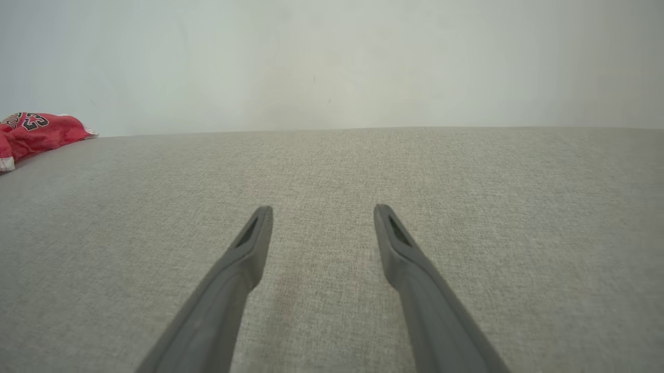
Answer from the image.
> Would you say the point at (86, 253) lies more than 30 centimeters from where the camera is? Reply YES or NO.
NO.
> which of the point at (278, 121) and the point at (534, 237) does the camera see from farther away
The point at (278, 121).
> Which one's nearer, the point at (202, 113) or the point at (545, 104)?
The point at (545, 104).
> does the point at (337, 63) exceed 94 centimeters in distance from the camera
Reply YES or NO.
NO.
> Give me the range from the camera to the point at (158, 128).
About 57.4 centimeters.
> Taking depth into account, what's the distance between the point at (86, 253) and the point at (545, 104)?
About 56.6 centimeters.
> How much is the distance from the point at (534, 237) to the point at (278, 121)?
About 44.9 centimeters.
